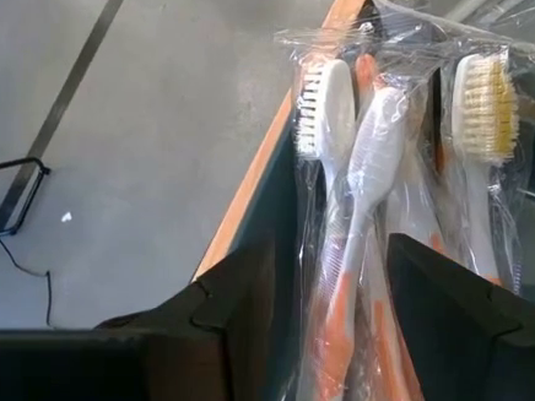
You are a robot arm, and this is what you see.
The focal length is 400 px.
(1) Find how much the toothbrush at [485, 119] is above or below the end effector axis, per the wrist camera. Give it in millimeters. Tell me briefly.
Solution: Roughly 36 mm up.
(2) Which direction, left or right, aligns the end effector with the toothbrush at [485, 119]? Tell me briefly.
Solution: My answer: right.
